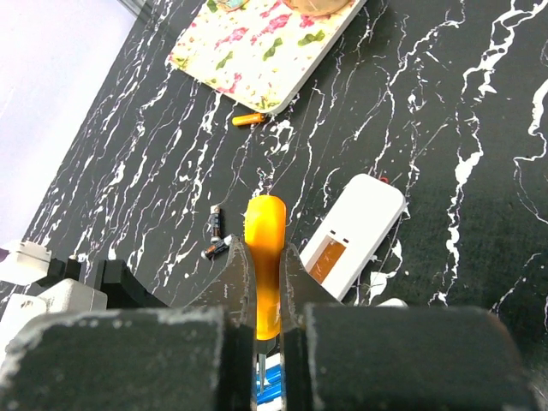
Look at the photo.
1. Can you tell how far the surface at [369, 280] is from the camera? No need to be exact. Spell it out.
Two hundred sixty millimetres.
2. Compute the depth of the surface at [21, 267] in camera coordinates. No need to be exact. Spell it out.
One hundred sixty-one millimetres.
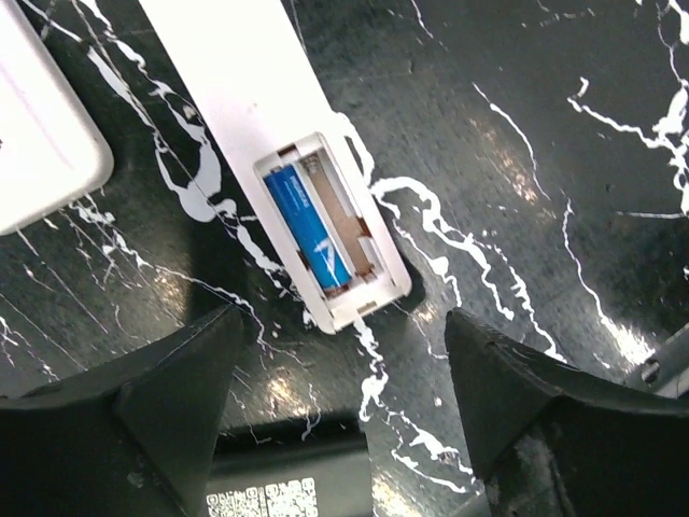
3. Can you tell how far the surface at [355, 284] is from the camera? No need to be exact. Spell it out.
One hundred forty-four millimetres.
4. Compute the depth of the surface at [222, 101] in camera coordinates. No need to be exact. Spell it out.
One hundred twenty-two millimetres.
